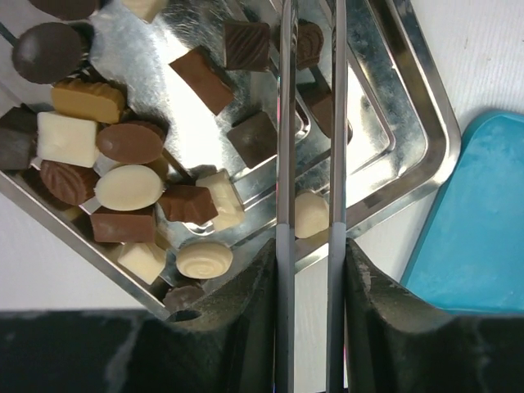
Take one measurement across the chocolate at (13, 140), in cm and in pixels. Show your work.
Real size: about 3.3 cm
Opposite edges: (11, 169), (17, 108)
Apparent size = sqrt((17 - 11)^2 + (169 - 108)^2) = 61 px
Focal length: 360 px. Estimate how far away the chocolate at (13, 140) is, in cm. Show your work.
Distance from the camera = focal length * real size / apparent size = 360 * 3.3 / 61 = 19.5 cm
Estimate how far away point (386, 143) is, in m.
0.248
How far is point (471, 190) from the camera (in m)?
0.276
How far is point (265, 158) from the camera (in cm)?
21.9
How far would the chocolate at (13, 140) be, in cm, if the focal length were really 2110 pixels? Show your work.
Distance from the camera = focal length * real size / apparent size = 2110 * 3.3 / 61 = 114.1 cm
